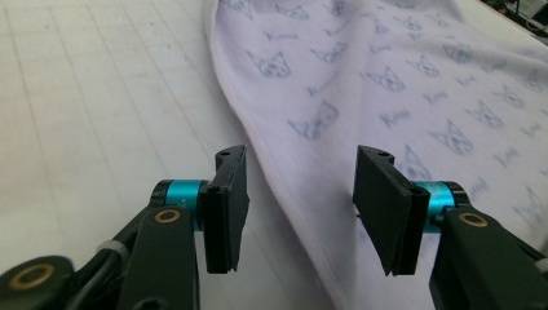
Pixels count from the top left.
camera-nearest of the point at (274, 22) and the point at (336, 199): the point at (336, 199)
which nearer the point at (358, 262) or the point at (162, 119): the point at (358, 262)
range offset the point at (300, 29) behind the point at (173, 128): 7.8 centimetres
the point at (200, 122) z-depth: 14.2 centimetres
